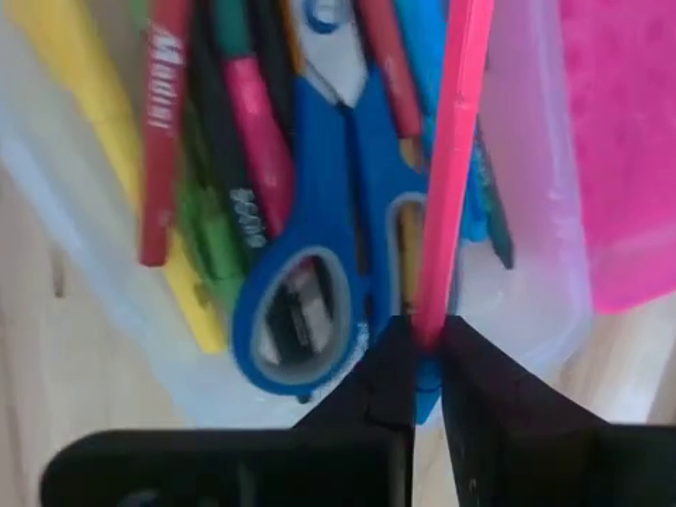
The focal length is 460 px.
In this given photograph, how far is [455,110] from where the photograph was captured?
0.079 meters

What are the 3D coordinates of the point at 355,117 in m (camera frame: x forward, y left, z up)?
(0.127, -0.005, 0.038)

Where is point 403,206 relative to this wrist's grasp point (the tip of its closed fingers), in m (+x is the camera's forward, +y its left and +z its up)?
(0.032, -0.001, 0.034)

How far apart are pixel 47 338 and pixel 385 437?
0.149m

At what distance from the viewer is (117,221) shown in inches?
5.62

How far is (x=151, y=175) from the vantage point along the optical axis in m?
0.122

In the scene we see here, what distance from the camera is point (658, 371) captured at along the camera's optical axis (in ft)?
0.752

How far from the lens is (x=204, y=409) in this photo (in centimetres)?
17.0

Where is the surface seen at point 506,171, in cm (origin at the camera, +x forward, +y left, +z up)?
(15.4, -5.8, 2.9)

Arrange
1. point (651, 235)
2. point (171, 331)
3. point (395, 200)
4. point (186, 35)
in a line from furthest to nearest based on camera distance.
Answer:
point (651, 235) > point (171, 331) > point (395, 200) > point (186, 35)

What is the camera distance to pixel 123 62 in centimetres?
12.6

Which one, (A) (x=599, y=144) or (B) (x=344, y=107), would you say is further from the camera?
(A) (x=599, y=144)

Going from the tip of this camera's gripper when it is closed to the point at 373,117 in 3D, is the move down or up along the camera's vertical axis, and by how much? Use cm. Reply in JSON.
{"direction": "up", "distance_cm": 5.8}

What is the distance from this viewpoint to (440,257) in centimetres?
9.0

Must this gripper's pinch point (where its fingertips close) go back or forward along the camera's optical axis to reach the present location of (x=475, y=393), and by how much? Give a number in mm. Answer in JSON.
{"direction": "back", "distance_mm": 41}

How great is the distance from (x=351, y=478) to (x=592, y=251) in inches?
7.29

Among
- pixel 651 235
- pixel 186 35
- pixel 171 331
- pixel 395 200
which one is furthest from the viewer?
pixel 651 235

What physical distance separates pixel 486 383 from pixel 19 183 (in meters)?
0.135

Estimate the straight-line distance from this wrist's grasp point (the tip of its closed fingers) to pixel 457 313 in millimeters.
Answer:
73

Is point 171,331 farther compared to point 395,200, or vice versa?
point 171,331

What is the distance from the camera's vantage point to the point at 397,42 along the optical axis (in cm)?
12.6

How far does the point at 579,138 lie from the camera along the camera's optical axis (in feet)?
0.550

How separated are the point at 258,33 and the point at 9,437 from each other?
15.0 centimetres

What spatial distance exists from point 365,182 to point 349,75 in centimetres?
2.9

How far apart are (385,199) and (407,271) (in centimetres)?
2.8

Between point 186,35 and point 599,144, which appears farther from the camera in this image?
point 599,144

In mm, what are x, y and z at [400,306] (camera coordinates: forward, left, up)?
(147, -21, -17)
